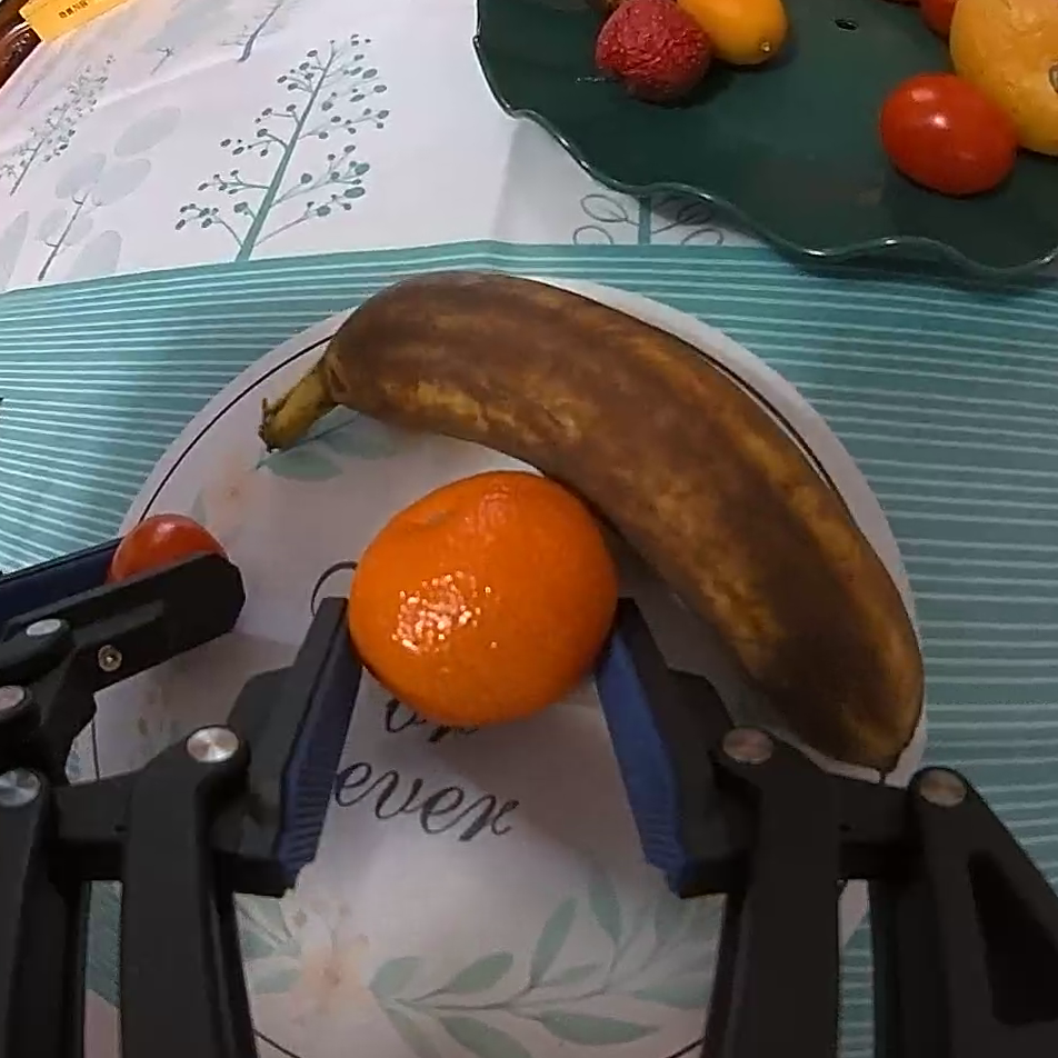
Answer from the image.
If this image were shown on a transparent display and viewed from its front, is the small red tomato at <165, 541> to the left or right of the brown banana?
left
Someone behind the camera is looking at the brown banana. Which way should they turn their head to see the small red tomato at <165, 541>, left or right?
left
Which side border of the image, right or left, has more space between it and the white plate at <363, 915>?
right
